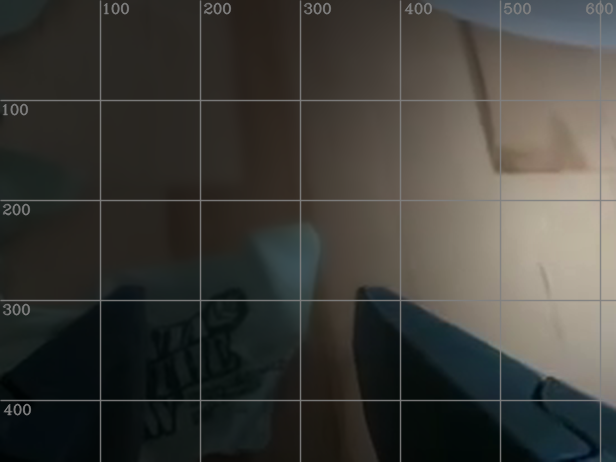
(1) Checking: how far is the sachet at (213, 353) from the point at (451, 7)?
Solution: 0.080m
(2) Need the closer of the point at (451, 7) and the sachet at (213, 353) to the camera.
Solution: the sachet at (213, 353)
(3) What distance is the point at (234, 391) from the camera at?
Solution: 0.104m
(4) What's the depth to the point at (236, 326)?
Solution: 0.107m
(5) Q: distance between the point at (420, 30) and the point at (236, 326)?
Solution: 0.070m
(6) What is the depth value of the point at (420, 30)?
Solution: 0.142m
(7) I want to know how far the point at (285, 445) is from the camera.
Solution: 0.107m
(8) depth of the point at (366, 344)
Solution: 0.103m
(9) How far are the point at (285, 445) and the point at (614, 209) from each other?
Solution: 0.070m
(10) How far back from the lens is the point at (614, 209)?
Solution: 0.133m
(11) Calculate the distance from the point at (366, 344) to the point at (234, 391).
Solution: 0.020m
